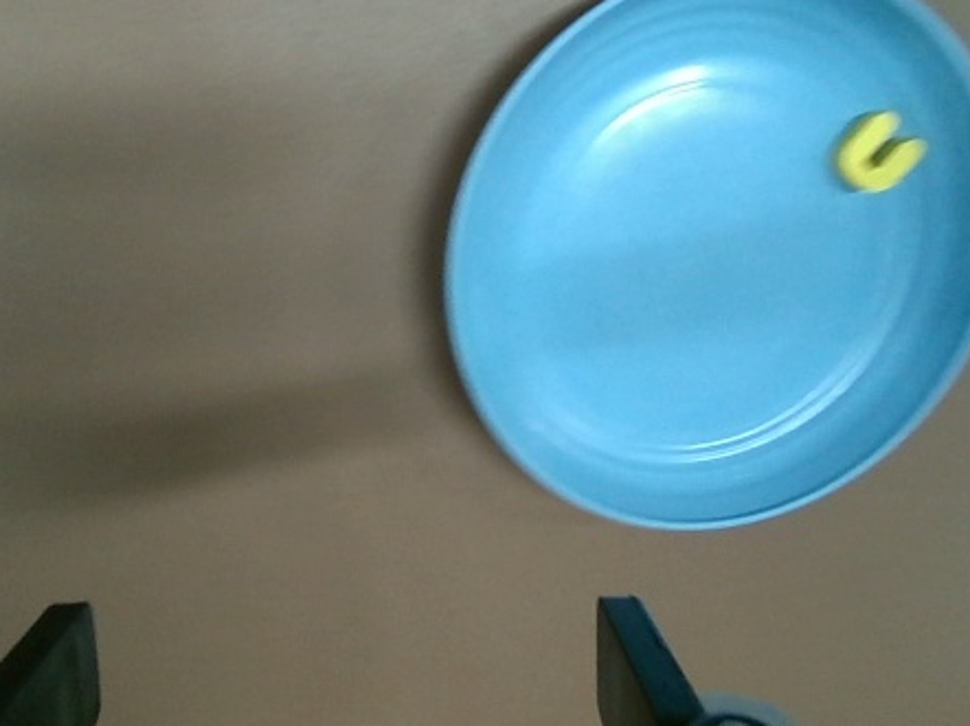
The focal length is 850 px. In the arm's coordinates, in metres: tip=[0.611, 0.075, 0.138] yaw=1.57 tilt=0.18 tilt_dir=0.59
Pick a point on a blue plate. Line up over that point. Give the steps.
Blue plate: pixel (685, 345)
Where the gripper would land: (328, 365)
Offset right in the picture ≈ 0.130 m
Offset up in the picture ≈ 0.002 m
Picture right, in the arm's axes = (cos(yaw), sin(yaw)) = (cos(1.57), sin(1.57)) = (0.001, 1.000)
Picture up, in the arm's axes = (-sin(yaw), cos(yaw)) = (-1.000, 0.001)
Move = offset right × picture right + offset up × picture up = 0.130 × (0.001, 1.000) + 0.002 × (-1.000, 0.001) = (-0.002, 0.130) m
Goal = tip + move = (0.611, 0.075) + (-0.002, 0.130) = (0.609, 0.205) m
Length of the move = √((-0.002)² + 0.130²) = 0.130 m
Lined up to begin with (within 0.02 m)? 0.130 ≥ 0.02, so no
